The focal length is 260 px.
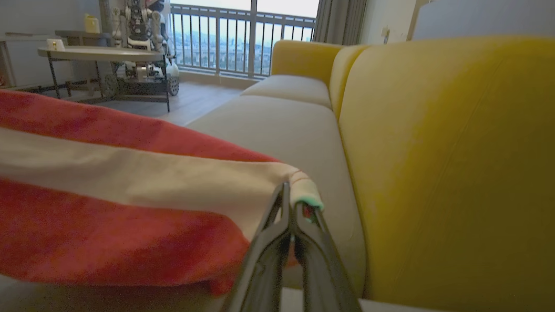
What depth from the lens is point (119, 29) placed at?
250.7 cm

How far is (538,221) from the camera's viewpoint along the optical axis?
306 mm

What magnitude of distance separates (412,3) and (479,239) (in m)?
1.573

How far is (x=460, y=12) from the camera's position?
0.948 metres

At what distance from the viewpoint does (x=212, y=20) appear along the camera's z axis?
12.117 feet

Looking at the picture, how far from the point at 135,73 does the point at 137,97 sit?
0.466 meters

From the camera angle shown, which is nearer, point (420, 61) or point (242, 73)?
point (420, 61)

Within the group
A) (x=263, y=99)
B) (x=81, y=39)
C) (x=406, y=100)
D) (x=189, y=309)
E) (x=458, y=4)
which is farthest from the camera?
(x=81, y=39)

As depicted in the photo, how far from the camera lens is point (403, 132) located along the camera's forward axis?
487 millimetres

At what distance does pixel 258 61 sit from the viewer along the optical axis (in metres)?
3.792

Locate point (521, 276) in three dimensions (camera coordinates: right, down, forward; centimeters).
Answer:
(35.3, 17.3, 33.9)

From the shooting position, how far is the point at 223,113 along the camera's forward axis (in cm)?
100.7

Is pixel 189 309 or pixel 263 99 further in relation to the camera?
pixel 263 99

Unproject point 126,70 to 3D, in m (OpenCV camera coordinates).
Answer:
(-1.526, -0.865, 2.713)

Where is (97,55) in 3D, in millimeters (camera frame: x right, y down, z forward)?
(-1172, -652, 1739)

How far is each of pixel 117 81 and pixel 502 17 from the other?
2.877 m

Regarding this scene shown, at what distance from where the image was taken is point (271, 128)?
87.5 cm

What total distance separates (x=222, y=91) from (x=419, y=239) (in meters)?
3.271

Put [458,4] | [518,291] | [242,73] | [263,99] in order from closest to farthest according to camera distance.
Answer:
[518,291] < [458,4] < [263,99] < [242,73]

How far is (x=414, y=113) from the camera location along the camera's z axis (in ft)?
1.486

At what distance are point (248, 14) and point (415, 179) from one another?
12.444 ft

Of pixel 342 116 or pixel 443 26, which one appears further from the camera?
pixel 342 116

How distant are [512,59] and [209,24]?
401.3 cm
